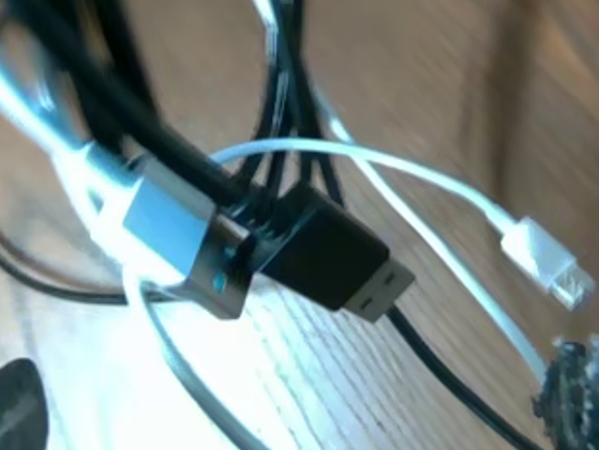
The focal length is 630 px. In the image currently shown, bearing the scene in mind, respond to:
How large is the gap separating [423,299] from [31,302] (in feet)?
0.601

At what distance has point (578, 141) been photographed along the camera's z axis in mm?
230

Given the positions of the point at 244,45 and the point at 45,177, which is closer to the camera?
the point at 244,45

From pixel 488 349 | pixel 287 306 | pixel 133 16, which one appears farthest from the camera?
pixel 133 16

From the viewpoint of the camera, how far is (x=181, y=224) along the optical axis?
11.1cm

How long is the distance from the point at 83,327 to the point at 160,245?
0.195m

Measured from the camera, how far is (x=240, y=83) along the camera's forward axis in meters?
0.275

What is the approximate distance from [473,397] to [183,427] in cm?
11.8

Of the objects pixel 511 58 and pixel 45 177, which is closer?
pixel 511 58

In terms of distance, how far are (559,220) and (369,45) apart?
10.3 cm

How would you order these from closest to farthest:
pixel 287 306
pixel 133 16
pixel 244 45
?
1. pixel 287 306
2. pixel 244 45
3. pixel 133 16

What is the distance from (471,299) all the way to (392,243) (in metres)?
0.036

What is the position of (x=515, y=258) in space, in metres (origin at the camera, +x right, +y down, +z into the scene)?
(0.077, 0.012, 0.227)

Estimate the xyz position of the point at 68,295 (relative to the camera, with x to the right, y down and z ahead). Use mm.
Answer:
(-108, 33, 289)

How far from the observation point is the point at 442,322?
0.237 m

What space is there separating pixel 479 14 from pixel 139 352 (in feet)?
0.660

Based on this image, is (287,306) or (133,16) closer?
(287,306)

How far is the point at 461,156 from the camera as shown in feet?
0.794

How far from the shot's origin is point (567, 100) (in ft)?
0.765

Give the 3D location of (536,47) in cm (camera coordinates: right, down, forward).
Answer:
(9.1, -6.8, 23.9)

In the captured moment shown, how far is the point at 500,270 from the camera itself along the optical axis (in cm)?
23.3

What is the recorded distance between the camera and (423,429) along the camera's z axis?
234 mm

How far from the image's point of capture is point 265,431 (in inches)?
9.91
